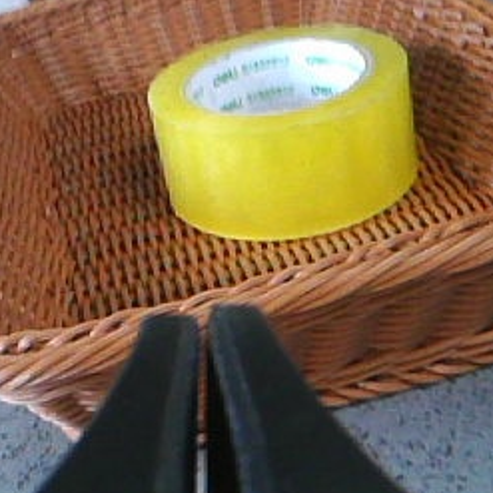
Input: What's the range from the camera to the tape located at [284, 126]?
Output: ~0.362 m
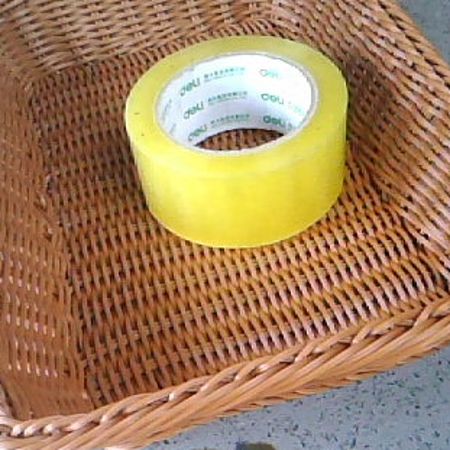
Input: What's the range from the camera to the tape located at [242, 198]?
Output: ~0.325 m
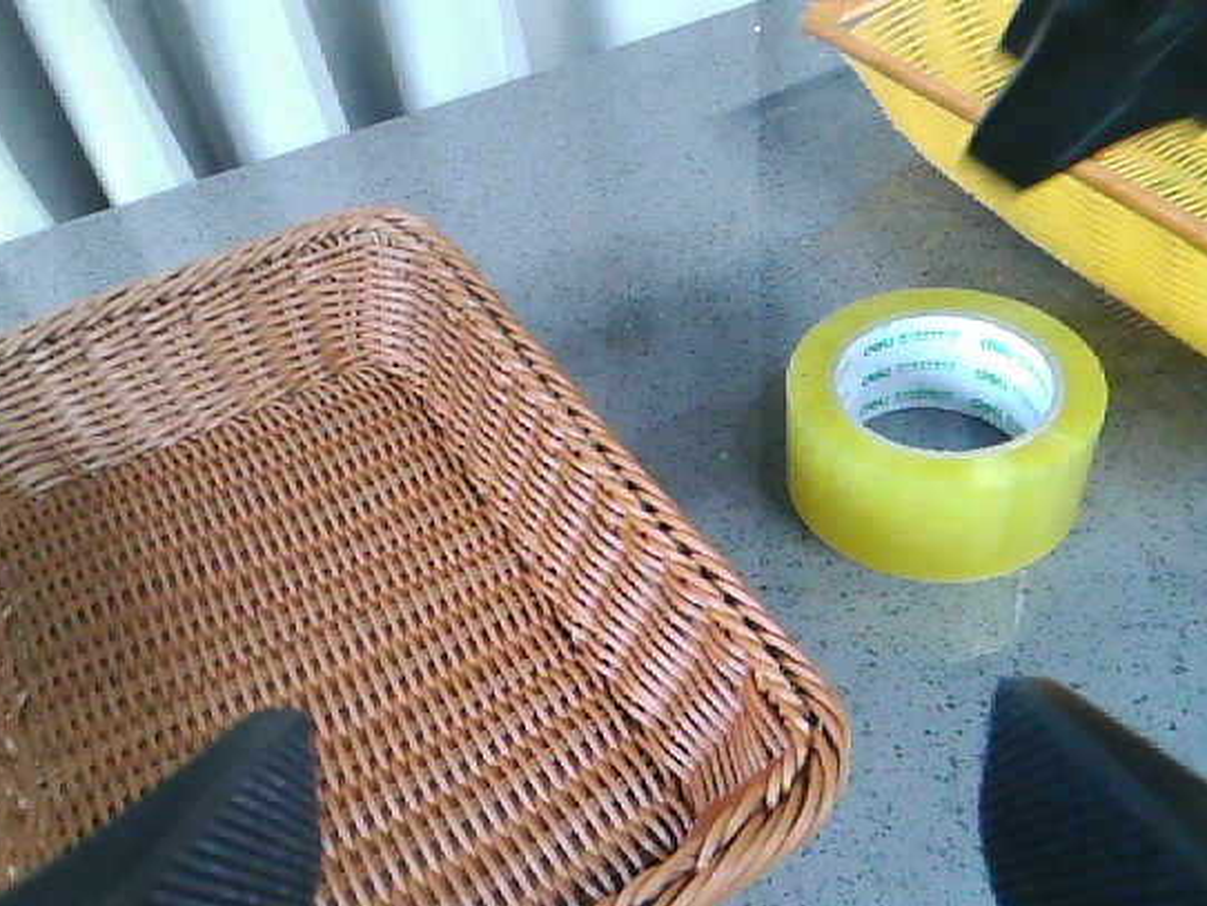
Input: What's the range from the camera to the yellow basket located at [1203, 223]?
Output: ~0.392 m
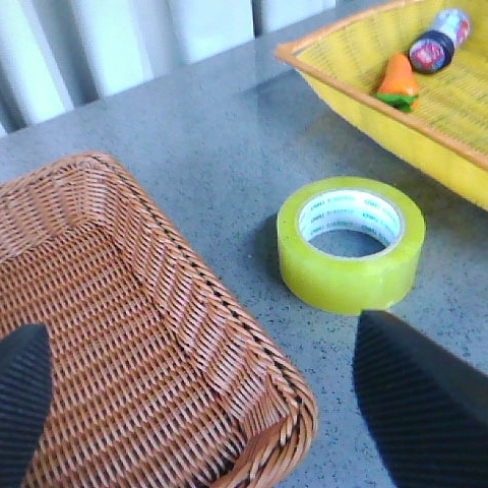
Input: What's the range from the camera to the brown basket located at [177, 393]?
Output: ~0.340 m
